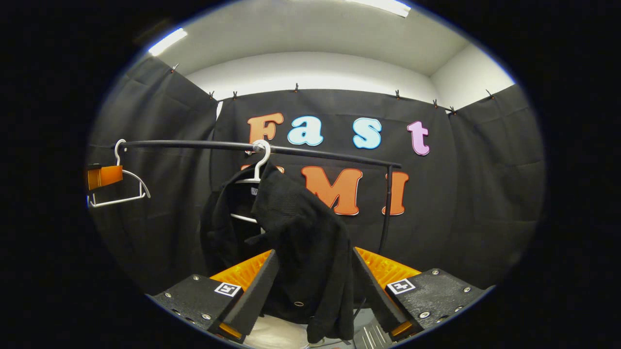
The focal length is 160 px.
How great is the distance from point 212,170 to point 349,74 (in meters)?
1.67

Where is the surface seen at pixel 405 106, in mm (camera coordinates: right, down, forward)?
(806, -691, 1012)

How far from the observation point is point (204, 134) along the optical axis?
1.03 metres

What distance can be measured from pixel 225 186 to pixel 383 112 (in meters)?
1.20

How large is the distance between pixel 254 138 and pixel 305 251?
1.06 m

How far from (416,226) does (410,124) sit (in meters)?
0.90

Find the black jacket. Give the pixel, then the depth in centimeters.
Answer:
[301, 242], 27.9 centimeters

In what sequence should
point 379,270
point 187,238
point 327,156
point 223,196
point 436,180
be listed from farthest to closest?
point 436,180
point 187,238
point 327,156
point 223,196
point 379,270

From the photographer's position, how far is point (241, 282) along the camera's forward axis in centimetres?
7.9

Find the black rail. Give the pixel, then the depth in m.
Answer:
[194, 144], 0.277 m

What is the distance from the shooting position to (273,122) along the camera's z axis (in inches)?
44.08

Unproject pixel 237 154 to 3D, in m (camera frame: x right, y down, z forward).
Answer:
(-0.581, -0.211, 1.105)

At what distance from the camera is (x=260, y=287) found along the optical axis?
8.4 centimetres

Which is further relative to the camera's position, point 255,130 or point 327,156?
point 255,130

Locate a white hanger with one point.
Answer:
(259, 162)

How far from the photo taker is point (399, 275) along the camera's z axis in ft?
0.26

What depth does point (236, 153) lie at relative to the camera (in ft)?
3.63

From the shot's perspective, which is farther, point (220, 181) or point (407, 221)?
point (220, 181)

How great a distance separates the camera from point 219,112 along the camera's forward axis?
119.7cm

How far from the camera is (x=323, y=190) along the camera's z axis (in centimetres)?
100.3
